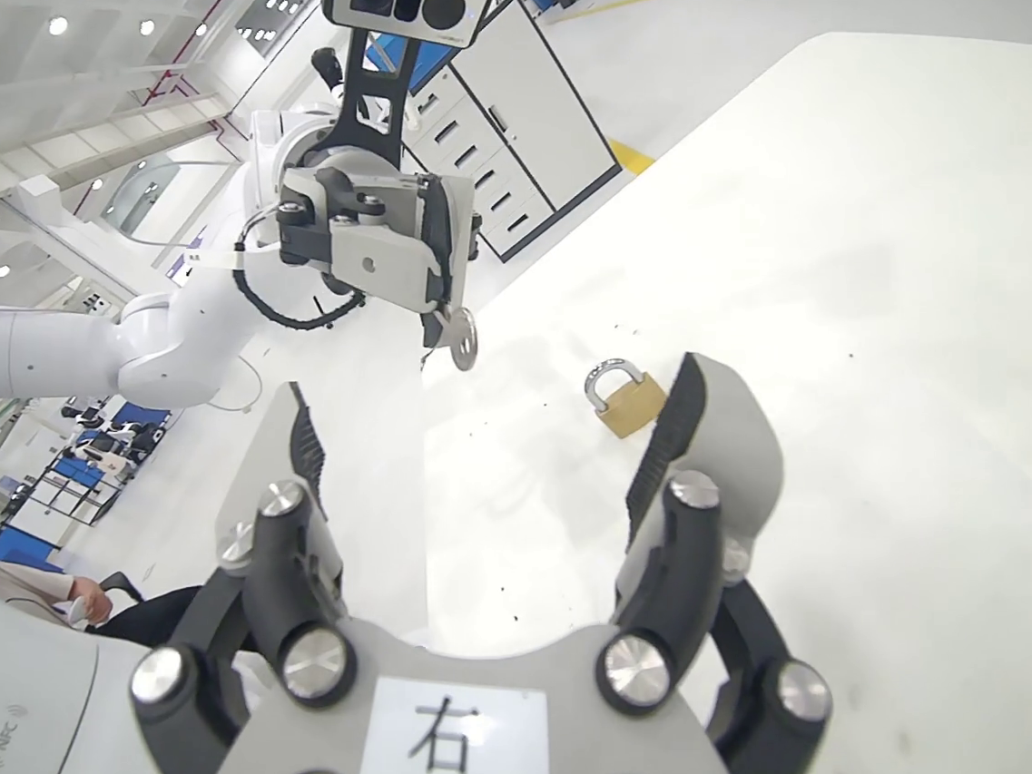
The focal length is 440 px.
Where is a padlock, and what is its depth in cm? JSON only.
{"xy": [638, 401], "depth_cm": 29.5}
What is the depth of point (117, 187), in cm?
513.5
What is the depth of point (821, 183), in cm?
31.7
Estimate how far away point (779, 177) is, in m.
0.35
